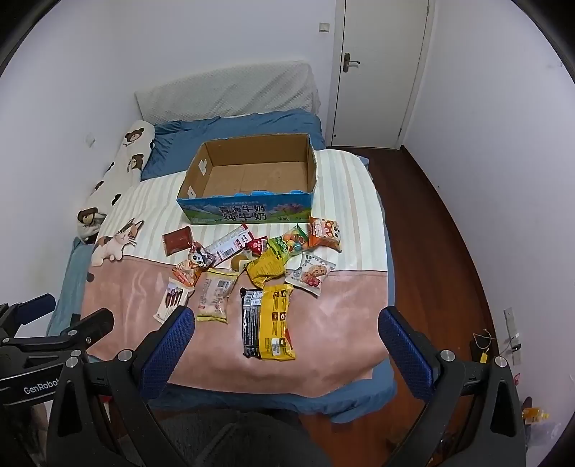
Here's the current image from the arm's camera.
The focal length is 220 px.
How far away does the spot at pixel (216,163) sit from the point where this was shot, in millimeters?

735

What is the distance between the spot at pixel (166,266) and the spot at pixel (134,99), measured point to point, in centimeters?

174.4

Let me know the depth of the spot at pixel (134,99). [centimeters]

124.5

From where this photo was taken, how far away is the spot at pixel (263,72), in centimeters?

132.2

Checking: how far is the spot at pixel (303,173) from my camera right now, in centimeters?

70.4

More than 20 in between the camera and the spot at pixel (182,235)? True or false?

True

